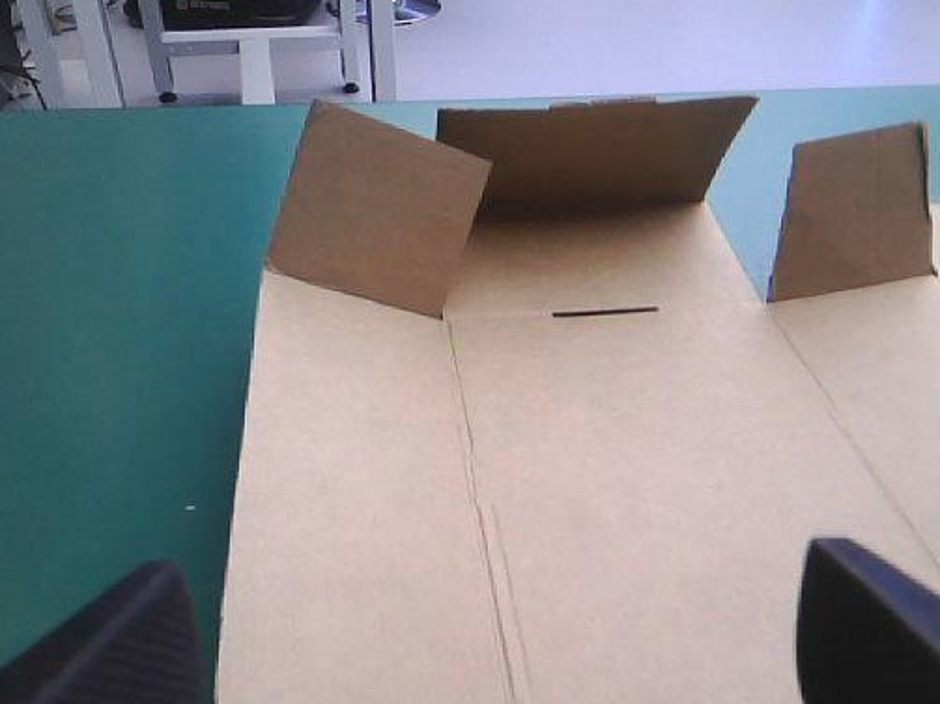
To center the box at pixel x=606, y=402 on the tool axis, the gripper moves 6 cm to the right and 10 cm down.
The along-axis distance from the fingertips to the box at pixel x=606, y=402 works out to 32 cm.
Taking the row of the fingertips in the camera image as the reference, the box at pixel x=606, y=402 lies above it.
